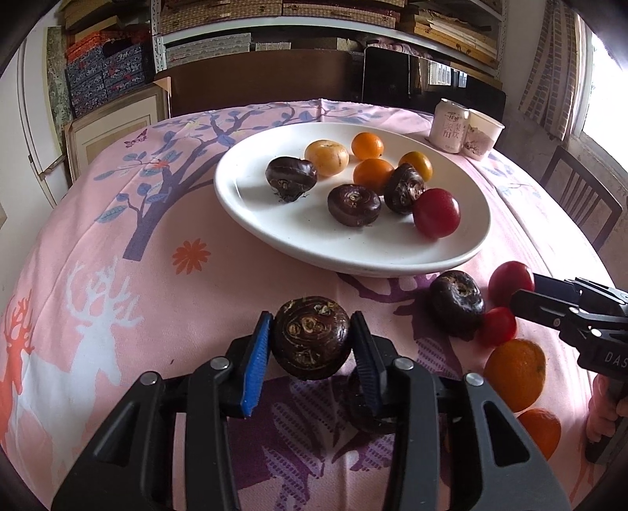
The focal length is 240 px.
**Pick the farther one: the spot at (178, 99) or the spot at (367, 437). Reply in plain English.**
Depth comparison of the spot at (178, 99) and the spot at (367, 437): the farther is the spot at (178, 99).

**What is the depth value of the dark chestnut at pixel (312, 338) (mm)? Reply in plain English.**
Measured from the camera, the dark chestnut at pixel (312, 338) is 102 mm away.

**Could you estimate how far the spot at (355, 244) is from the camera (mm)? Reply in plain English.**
From the lens, the spot at (355, 244) is about 170 mm away.

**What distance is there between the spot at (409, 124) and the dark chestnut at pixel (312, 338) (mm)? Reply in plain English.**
distance from the spot at (409, 124) to the dark chestnut at pixel (312, 338) is roughly 486 mm

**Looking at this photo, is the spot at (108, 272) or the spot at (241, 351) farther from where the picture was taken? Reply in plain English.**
Of the spot at (108, 272) and the spot at (241, 351), the more remote from the camera is the spot at (108, 272).

